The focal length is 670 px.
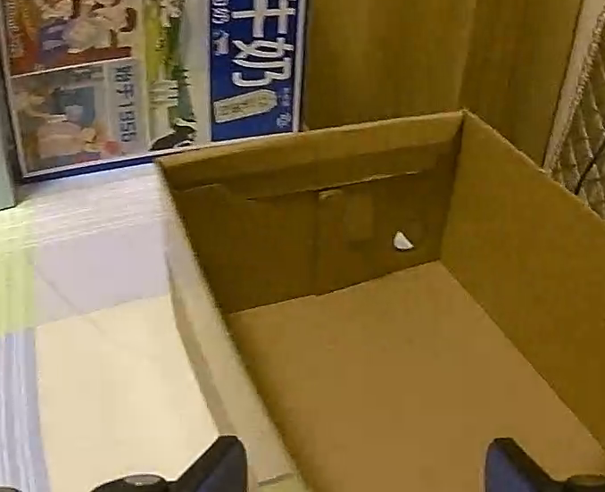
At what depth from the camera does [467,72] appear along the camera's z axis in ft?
2.792

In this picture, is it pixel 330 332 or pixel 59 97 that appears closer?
pixel 330 332

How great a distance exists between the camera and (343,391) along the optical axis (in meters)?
0.407

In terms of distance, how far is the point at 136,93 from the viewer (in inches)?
22.88

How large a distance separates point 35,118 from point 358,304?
1.088 ft

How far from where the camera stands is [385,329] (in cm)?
45.3

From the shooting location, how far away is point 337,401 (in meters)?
0.400

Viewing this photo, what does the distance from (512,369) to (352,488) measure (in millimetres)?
145

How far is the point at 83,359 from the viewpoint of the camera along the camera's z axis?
0.422 m

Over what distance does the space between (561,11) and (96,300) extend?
742mm

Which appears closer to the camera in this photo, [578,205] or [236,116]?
[578,205]

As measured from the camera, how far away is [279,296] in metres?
0.465

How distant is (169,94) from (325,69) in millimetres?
229

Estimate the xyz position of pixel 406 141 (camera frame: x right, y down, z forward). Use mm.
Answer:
(67, -69, 428)

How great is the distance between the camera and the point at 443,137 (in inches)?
17.28

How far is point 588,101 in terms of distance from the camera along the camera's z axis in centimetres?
80.9

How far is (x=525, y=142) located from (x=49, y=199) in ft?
2.314

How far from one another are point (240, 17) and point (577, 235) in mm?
359

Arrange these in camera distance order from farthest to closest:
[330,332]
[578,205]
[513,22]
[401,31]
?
[513,22], [401,31], [330,332], [578,205]

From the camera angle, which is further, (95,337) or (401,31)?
(401,31)

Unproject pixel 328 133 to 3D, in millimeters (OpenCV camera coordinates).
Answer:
(15, -69, 405)

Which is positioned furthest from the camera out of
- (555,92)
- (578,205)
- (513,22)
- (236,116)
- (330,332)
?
(555,92)

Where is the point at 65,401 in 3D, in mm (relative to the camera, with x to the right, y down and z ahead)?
(-150, 95, 393)
